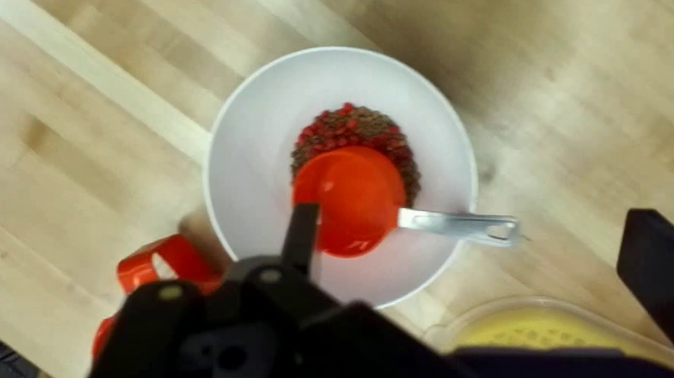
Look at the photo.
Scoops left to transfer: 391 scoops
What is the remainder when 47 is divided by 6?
The remainder is 5.
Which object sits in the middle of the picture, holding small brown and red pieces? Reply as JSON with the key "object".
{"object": "white bowl"}
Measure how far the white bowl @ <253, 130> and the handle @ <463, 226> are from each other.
15.3 centimetres.
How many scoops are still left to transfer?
391 scoops
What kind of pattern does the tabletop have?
Light wood grain in strips
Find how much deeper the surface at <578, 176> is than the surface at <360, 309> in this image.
29.8 centimetres.
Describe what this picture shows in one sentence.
A robot gripper is above a wooden surface where a white bowl holds a red scoop with a metallic handle and some small brown and red pieces, with other red and yellow objects nearby.
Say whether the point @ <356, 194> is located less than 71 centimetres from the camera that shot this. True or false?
True.
